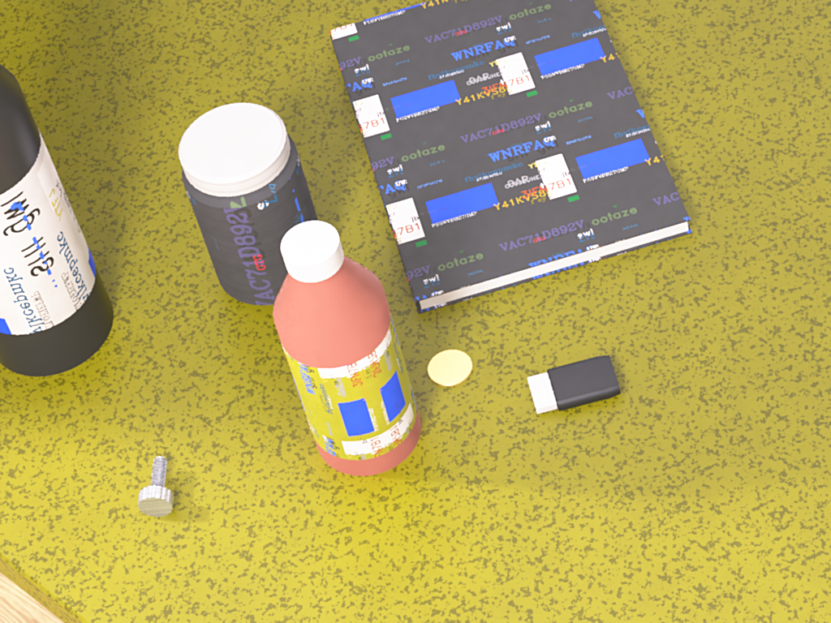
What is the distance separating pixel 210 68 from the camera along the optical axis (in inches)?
59.64

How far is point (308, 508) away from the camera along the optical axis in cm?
127.6

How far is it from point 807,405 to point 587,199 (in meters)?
0.193

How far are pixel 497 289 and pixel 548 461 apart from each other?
0.129m

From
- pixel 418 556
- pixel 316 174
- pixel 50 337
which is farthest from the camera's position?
pixel 316 174

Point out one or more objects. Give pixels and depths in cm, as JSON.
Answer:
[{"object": "bolt", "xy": [157, 492], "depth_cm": 127.8}, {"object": "jar", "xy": [245, 195], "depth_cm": 130.2}]

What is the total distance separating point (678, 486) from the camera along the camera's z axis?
1244mm

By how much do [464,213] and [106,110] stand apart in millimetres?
271

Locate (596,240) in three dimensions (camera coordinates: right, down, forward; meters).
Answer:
(0.105, -0.041, 1.348)

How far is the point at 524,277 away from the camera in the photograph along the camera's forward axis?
135.3 cm

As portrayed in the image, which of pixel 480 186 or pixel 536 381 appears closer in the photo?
pixel 536 381

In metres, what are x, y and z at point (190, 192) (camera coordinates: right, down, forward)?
(-0.127, -0.067, 1.316)

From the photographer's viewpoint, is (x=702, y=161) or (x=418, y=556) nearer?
(x=418, y=556)

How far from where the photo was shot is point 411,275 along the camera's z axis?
53.37 inches

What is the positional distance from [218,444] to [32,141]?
0.656ft

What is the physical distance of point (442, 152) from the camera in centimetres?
141.4

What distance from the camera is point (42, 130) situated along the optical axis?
1505 millimetres

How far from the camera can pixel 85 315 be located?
1353mm
